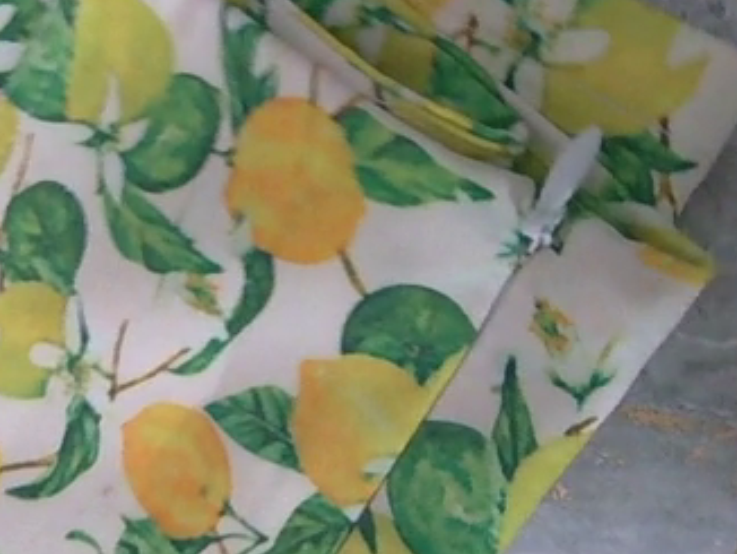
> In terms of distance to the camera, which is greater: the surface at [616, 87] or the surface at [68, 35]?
The surface at [68, 35]
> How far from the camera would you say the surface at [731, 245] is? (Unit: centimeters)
12.9 cm
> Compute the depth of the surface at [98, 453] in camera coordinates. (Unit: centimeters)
14.6 cm
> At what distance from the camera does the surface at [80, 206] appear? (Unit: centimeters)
14.4 cm
